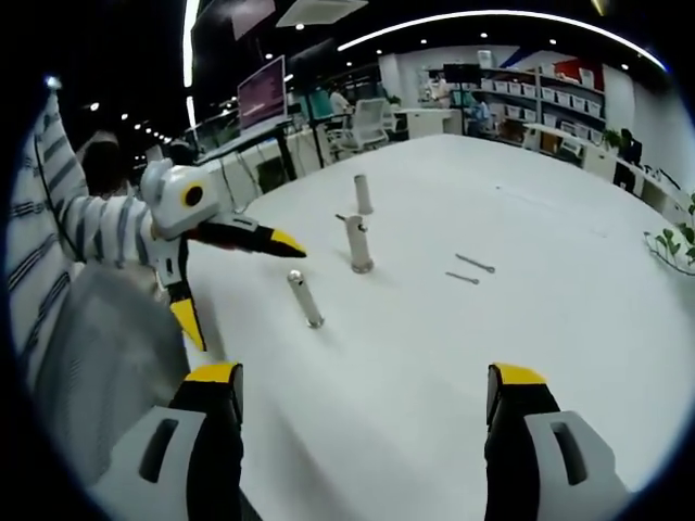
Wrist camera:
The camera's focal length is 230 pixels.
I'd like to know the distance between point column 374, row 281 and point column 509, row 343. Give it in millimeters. 156 millimeters
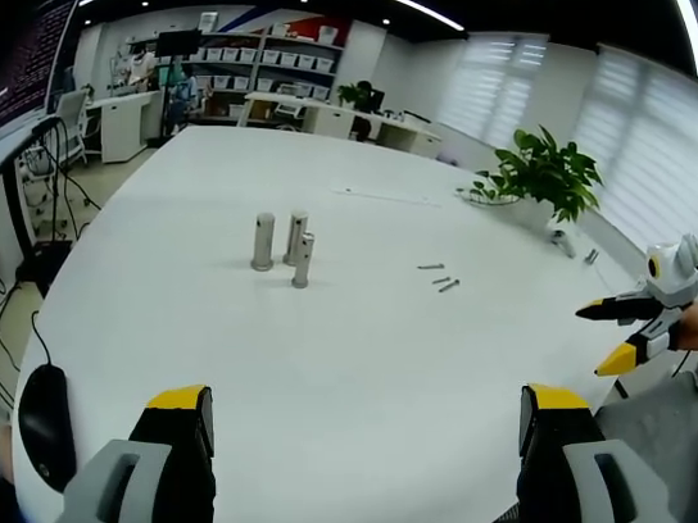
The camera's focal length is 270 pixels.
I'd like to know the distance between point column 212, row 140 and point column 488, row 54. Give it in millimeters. 3931 millimeters
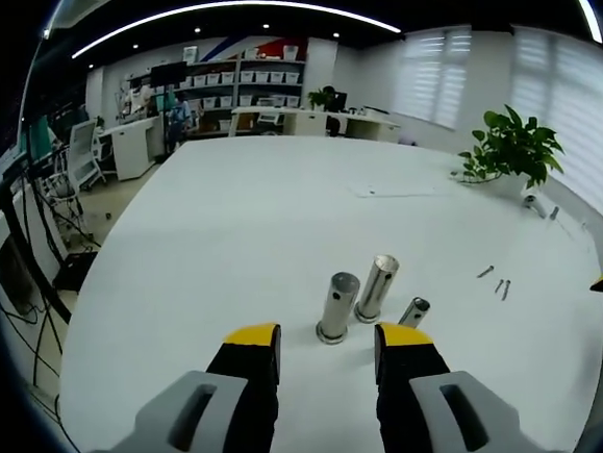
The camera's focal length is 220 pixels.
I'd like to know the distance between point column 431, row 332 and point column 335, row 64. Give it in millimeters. 5685 millimeters
